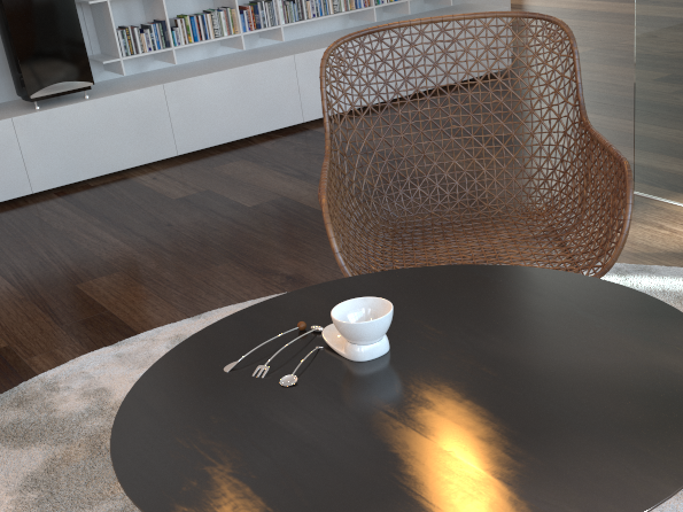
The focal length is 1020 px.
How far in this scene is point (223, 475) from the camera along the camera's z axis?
1.23 m

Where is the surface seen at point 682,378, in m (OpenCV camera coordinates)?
(0.45, 0.16, 1.31)

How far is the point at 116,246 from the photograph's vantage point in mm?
3590

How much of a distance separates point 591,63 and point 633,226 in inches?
98.1

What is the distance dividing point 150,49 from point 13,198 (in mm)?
876

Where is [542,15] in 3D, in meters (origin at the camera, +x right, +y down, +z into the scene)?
(0.52, -0.62, 2.69)

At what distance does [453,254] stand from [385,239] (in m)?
0.22

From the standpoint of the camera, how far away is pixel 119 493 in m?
2.09

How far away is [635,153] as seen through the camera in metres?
3.40

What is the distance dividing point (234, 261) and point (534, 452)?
7.25 ft

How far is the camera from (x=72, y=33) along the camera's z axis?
167 inches

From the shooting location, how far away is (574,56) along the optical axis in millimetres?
2665

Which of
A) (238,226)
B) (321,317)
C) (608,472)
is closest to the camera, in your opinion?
(608,472)

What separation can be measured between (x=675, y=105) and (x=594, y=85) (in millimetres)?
1822

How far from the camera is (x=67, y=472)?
2.19m

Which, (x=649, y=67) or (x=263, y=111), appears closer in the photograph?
(x=649, y=67)

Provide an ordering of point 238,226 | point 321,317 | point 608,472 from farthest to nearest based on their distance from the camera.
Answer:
point 238,226, point 321,317, point 608,472

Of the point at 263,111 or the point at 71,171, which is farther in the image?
the point at 263,111

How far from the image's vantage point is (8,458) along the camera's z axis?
2.28 m

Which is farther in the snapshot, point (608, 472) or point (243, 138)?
point (243, 138)

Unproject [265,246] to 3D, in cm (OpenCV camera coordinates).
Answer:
(-25, -3, 341)

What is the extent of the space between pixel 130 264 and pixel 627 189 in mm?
1757

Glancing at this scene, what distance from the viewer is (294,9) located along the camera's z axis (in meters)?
4.87
